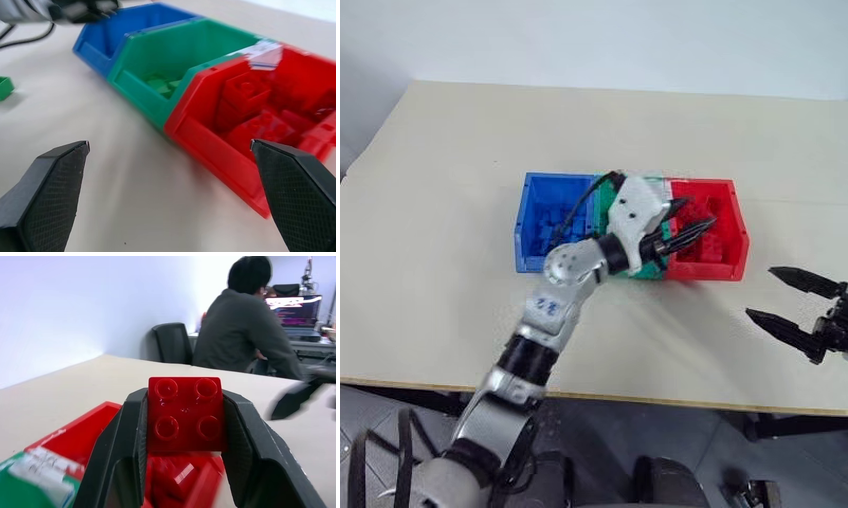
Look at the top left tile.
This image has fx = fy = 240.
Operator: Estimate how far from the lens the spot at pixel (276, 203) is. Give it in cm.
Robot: 8.4
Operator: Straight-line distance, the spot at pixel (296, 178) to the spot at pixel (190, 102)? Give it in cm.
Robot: 16.4
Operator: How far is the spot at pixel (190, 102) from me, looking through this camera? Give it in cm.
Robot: 23.1
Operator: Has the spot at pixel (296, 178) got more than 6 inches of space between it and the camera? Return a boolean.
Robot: false
